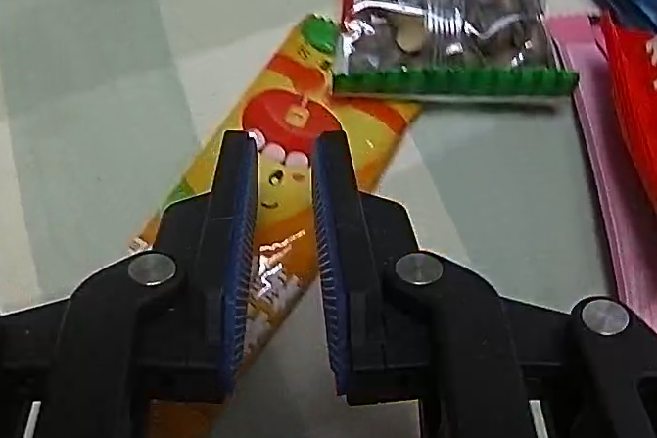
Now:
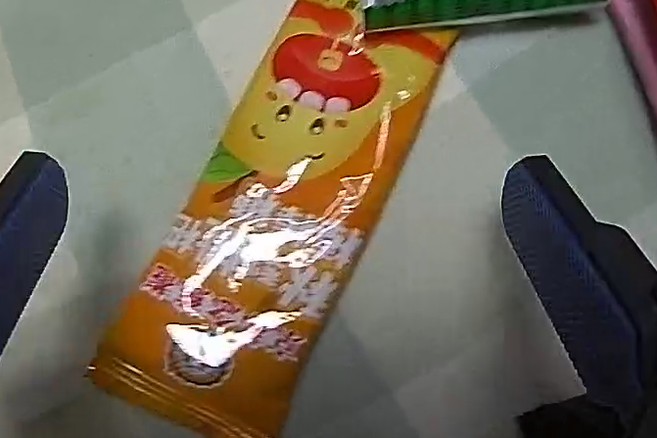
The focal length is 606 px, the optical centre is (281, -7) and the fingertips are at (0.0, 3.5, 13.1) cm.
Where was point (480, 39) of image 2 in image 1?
[443, 116]
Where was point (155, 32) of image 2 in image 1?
[140, 63]
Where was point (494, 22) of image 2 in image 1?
[459, 102]
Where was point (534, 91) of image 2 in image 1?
[487, 173]
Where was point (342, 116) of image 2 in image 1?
[300, 171]
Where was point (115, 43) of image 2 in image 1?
[101, 68]
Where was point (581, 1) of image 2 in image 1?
[544, 94]
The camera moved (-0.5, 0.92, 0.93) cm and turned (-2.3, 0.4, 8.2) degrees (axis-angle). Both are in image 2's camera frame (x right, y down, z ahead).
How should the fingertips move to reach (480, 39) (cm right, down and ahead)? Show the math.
Match in image 1: (443, 116)
Lens distortion: small
Without the rotation = (443, 116) rotated by (2.3, -0.4, -8.2) degrees = (451, 67)
Shift in x = 451 - 480 = -29 px
Pixels from centre = 451 - 281 = 170 px
Depth = (focal length * move right - pixels from centre * move ahead) / shift = (606 * (-0.5) - 170 * 0.93) / (-29) = (-303 - 158.1) / (-29) = -461.1 / (-29) = 15.9 cm
Right of the camera: about 5.4 cm
Down from the camera: about 1.3 cm
From the fingertips = (right, down, depth) - fingertips = (5.4, 1.3, 15.9) - (0.0, 3.5, 13.1) = (5.4, -2.2, 2.8) cm
If I closed now, would that point be between the fingertips? no
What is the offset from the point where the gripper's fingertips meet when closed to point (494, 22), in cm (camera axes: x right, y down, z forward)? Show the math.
Match in image 1: (459, 102)
Lens distortion: small
Without the rotation = (459, 102) rotated by (2.3, -0.4, -8.2) degrees = (465, 51)
Shift in x = 465 - 494 = -29 px
Pixels from centre = 465 - 281 = 184 px
Depth = (focal length * move right - pixels from centre * move ahead) / shift = (606 * (-0.5) - 184 * 0.93) / (-29) = (-303 - 171.12) / (-29) = -474.12 / (-29) = 16.3 cm
Right of the camera: about 6.0 cm
Down from the camera: about 0.8 cm
From the fingertips = (right, down, depth) - fingertips = (6.0, 0.8, 16.3) - (0.0, 3.5, 13.1) = (6.0, -2.7, 3.2) cm
If I closed now, would that point be between the fingertips? no
